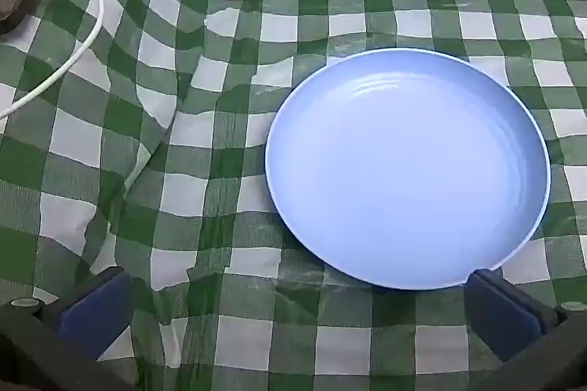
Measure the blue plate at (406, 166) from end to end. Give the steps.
Physical span ≈ 20.0 cm
Edge pixels: (266, 169), (549, 169)
Span in pixels = 549 - 266 = 283 px
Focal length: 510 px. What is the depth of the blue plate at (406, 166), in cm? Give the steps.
Distance = focal length · physical span / span in pixels = 510 · 20.0 / 283 = 36.0 cm
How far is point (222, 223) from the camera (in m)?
0.34
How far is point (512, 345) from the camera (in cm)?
10.2
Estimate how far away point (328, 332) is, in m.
0.30
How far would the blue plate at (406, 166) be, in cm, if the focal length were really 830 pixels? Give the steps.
Distance = focal length · physical span / span in pixels = 830 · 20.0 / 283 = 58.7 cm
